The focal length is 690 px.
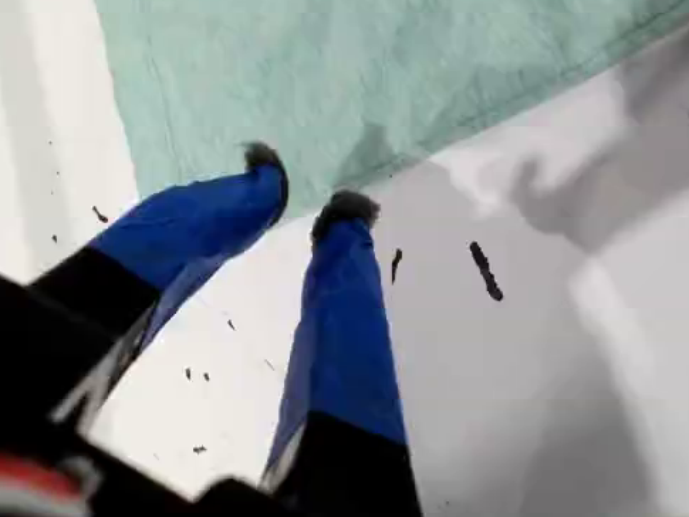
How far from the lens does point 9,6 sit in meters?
0.266

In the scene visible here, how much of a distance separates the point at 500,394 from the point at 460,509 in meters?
0.032

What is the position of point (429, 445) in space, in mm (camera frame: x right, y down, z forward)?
(21, 46, 172)

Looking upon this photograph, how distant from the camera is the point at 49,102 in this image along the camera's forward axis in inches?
10.27

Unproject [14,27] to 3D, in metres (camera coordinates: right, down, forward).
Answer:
(-0.126, -0.089, 0.266)

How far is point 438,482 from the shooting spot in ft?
0.564

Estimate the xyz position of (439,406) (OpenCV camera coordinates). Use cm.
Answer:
(2.3, 3.6, 16.9)

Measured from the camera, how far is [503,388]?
6.27 inches

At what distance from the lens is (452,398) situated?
167mm

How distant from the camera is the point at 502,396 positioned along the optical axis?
0.523ft

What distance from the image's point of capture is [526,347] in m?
0.155

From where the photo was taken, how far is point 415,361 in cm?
17.1

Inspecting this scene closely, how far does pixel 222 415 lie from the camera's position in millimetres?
216

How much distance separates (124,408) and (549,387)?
0.154 meters
